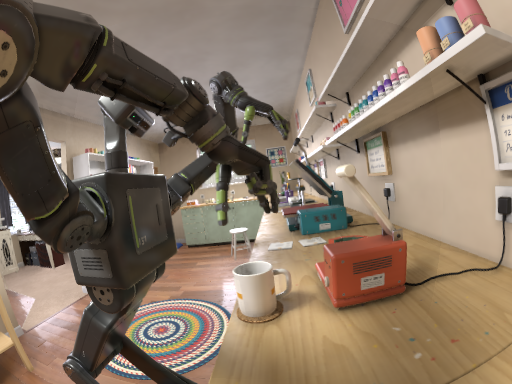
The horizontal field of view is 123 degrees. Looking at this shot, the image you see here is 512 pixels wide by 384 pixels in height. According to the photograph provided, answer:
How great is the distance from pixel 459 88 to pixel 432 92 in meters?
0.09

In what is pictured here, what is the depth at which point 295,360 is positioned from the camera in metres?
0.29

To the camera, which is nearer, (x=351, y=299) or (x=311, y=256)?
(x=351, y=299)

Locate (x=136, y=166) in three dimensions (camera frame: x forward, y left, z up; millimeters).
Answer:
(4232, 2327, 497)

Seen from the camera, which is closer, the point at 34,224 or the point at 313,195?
the point at 34,224

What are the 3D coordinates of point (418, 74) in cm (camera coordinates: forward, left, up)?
(41.9, -37.9, 27.4)

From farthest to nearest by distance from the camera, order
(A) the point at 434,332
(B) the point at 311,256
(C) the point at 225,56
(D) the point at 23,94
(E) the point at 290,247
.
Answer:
(C) the point at 225,56 > (E) the point at 290,247 > (B) the point at 311,256 > (A) the point at 434,332 > (D) the point at 23,94

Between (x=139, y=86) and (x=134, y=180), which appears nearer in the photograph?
(x=139, y=86)

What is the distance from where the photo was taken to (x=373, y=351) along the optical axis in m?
0.27

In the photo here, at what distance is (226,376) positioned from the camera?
26.9 centimetres

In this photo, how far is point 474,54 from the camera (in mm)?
260

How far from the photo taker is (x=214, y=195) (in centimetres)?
528.9

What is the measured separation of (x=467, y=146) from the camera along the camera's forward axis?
45.8 centimetres

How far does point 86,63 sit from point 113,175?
0.30 metres

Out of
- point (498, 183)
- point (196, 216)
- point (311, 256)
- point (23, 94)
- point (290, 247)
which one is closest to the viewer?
point (23, 94)

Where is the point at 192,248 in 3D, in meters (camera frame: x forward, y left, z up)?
(4.751, 1.321, -1.175)

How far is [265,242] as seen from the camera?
105.5 cm

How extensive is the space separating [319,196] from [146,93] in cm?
279.9

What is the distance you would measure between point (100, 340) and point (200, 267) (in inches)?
123.25

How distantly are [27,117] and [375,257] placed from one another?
53.8 cm

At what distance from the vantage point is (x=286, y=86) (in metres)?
3.08

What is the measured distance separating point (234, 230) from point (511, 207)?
368.2 centimetres

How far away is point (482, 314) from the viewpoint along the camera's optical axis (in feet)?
0.77
